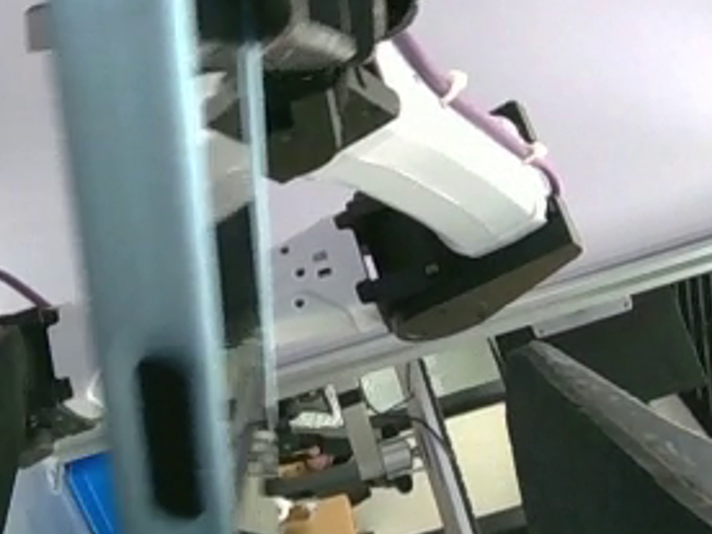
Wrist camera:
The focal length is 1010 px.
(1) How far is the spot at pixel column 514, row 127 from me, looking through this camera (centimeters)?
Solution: 51.9 cm
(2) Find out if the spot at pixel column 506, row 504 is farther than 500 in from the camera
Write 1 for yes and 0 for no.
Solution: 0
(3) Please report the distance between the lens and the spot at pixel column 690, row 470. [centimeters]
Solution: 9.8 cm
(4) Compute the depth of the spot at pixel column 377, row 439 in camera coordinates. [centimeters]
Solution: 121.0 cm
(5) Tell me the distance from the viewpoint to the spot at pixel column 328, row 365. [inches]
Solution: 39.2 in
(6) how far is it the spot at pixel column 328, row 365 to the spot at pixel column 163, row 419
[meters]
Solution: 0.908 m
